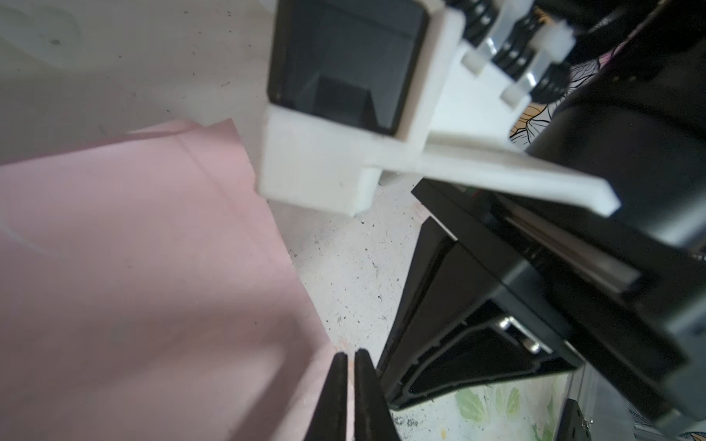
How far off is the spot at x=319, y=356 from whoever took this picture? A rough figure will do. 4 inches or so.
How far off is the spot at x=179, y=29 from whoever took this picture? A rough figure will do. 7 inches or so.
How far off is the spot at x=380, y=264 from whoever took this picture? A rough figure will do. 9 inches or so.
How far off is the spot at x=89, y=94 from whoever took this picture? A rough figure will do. 6 inches or so.
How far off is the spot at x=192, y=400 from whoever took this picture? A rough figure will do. 3 inches or so.
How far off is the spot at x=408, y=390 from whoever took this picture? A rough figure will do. 5 inches or so.
